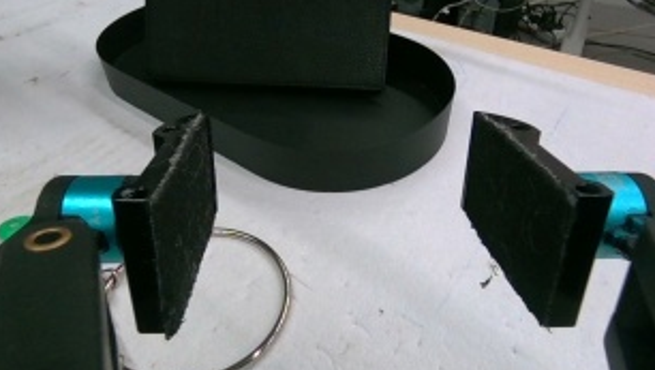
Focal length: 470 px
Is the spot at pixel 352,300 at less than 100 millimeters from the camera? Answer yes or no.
no
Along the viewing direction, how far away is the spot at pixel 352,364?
190 millimeters
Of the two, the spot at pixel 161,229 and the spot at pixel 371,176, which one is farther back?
the spot at pixel 371,176
